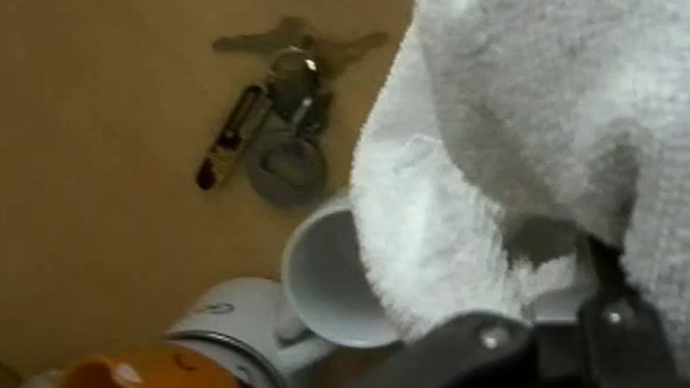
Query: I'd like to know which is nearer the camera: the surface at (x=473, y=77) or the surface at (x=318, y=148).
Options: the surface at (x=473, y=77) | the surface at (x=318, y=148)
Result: the surface at (x=473, y=77)
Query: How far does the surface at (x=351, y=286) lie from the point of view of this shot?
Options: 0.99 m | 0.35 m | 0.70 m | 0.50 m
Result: 0.50 m
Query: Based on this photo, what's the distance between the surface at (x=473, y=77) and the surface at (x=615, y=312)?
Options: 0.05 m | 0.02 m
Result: 0.05 m
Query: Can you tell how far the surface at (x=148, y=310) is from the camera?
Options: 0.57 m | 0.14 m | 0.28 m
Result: 0.57 m
